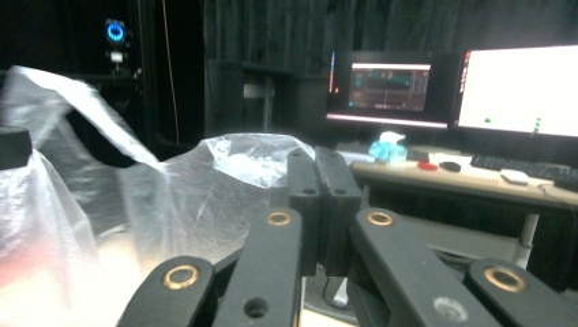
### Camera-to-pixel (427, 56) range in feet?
Relative to the camera, pixel (427, 56) sits at a depth of 4.6 feet.

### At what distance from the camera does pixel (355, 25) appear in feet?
Pixel (355, 25) sits 5.8 feet from the camera.

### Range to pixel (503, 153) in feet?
Relative to the camera, pixel (503, 153) sits at a depth of 4.3 feet.

